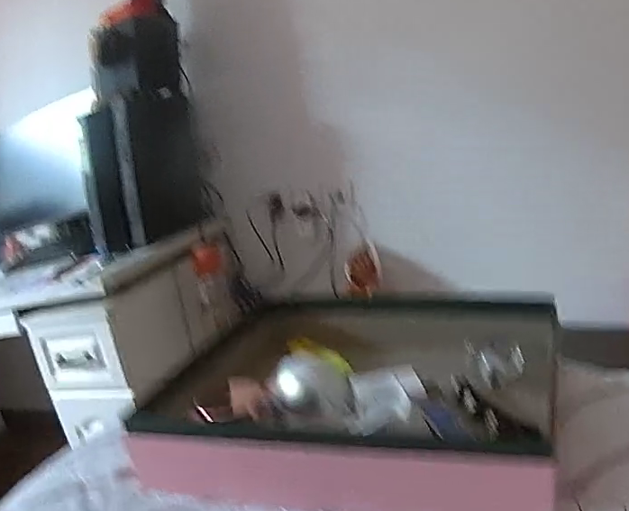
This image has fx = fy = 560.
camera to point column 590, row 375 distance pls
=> 1.3 feet
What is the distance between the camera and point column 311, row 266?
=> 4.9 feet
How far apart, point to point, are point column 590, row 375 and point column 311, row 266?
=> 3.7 feet
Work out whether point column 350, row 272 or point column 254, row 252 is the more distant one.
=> Point column 254, row 252
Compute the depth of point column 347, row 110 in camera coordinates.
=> 4.6 feet
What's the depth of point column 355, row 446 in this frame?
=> 0.9 feet
